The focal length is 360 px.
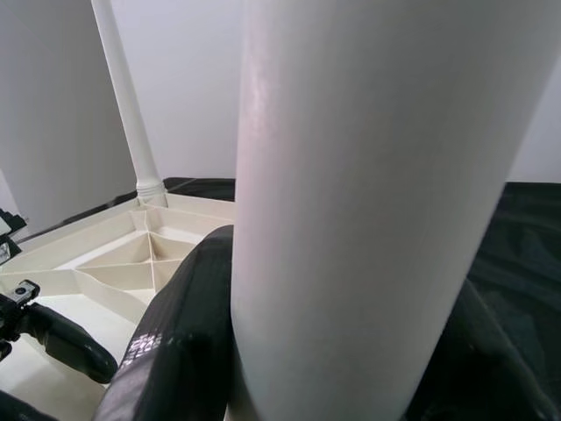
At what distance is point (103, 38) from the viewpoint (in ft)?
1.439

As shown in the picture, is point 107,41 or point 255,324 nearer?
point 255,324

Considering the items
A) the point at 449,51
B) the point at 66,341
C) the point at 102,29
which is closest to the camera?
the point at 449,51

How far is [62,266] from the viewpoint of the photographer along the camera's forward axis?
39.7 centimetres

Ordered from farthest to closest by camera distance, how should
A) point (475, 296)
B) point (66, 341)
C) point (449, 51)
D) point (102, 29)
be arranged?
point (102, 29) → point (66, 341) → point (475, 296) → point (449, 51)

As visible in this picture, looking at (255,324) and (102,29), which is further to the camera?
(102,29)

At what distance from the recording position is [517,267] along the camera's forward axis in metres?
0.384

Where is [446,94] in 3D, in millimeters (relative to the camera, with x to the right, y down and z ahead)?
(21, -14, 43)

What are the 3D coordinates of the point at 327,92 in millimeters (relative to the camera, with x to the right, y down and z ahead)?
(6, -14, 45)

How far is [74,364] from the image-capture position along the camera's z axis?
242 mm

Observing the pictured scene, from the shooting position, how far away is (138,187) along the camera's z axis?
479 mm

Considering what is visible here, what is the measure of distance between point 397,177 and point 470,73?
15 millimetres

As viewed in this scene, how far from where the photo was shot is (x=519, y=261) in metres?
0.396

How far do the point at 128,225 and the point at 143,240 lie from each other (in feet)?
0.237

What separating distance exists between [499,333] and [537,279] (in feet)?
1.279

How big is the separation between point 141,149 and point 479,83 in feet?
1.560

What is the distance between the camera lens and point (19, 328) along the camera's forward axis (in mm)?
248

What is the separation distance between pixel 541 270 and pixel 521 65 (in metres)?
0.430

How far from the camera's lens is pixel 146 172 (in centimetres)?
47.5

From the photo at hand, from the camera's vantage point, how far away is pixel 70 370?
0.273m

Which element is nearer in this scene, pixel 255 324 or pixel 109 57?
pixel 255 324

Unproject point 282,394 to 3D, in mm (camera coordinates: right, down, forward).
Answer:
(1, 30, 56)
